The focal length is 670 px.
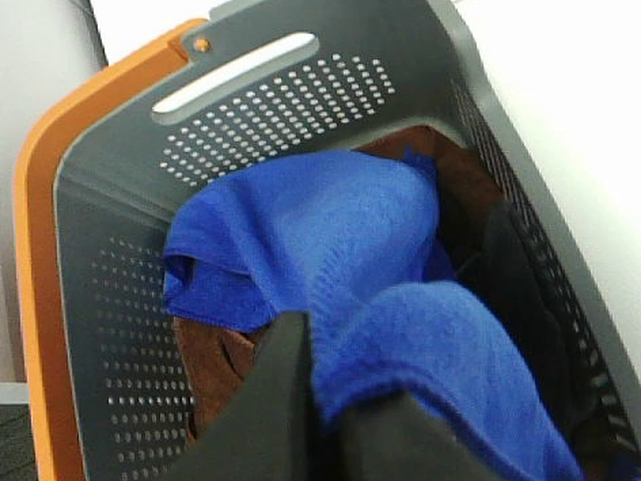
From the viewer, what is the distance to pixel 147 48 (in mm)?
387

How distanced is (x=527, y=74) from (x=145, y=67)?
276 mm

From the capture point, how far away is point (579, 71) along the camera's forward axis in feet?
1.570

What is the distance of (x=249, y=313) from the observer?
0.444 meters

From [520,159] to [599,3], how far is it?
23.2 centimetres

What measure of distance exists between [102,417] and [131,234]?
0.134 m

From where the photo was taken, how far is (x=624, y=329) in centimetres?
43.8

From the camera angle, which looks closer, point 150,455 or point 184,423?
point 150,455

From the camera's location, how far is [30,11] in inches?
22.45

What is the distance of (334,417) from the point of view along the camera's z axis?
9.0 centimetres

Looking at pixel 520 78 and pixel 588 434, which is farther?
pixel 520 78

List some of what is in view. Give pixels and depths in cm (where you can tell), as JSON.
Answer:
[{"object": "large royal-blue microfibre towel", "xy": [315, 228]}, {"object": "brown cloth", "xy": [213, 356], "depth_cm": 45.4}]

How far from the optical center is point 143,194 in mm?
473

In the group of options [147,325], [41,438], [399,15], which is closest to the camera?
[41,438]

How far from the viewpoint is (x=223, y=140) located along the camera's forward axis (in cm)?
46.2

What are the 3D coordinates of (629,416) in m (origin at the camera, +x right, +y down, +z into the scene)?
(0.124, 0.070, 0.281)

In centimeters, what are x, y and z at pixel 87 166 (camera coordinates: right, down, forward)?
(-14.9, -4.7, 42.6)

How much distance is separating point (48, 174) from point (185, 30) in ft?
0.409
